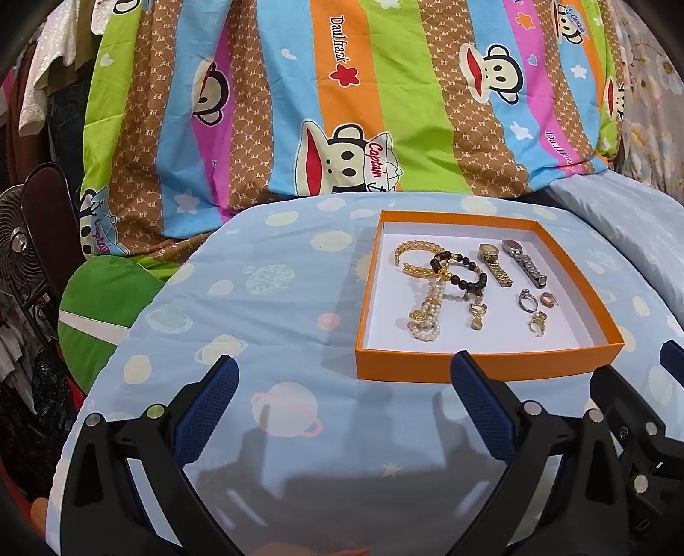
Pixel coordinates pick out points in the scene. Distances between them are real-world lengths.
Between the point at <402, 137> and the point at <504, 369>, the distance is 19.3 inches.
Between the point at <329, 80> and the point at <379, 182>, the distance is 10.2 inches.
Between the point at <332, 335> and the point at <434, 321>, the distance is 3.1 inches.
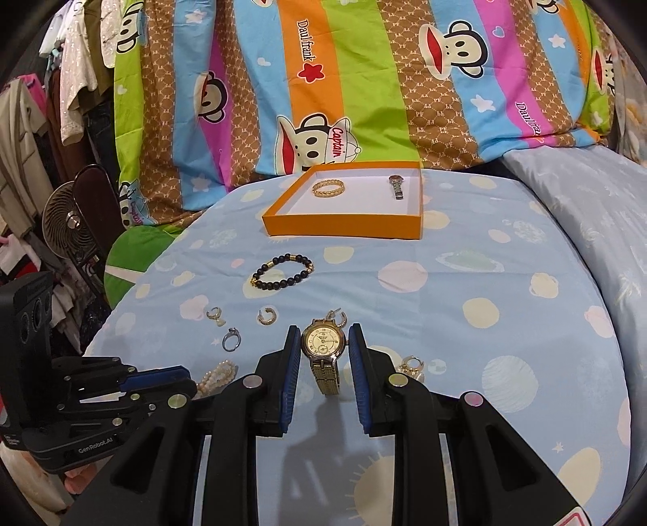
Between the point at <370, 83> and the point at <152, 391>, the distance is 27.0 inches.
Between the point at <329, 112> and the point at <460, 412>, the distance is 25.0 inches.
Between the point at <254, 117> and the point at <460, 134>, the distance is 21.3 inches.
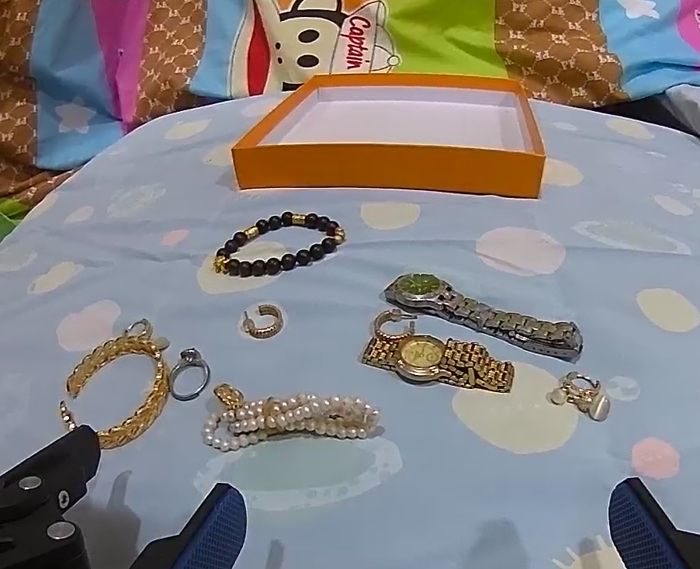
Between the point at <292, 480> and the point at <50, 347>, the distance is 6.8 inches.
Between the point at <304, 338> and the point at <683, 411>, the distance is 6.5 inches.
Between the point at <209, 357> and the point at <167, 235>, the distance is 5.1 inches.
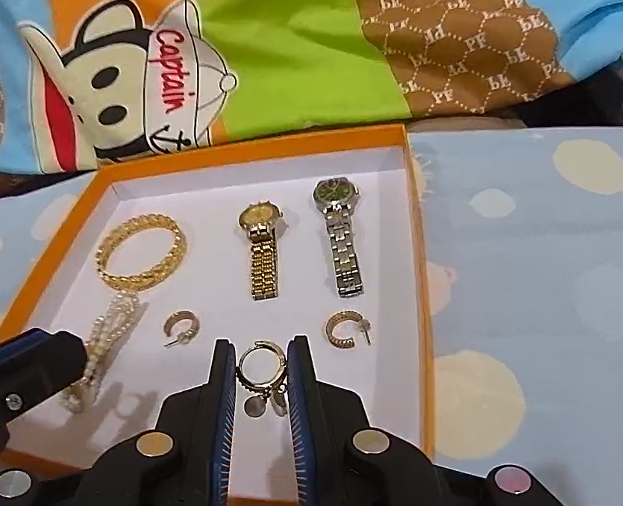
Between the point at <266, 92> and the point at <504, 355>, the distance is 11.7 inches.
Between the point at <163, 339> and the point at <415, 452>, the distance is 6.7 inches.
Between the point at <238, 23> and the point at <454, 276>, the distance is 11.5 inches.
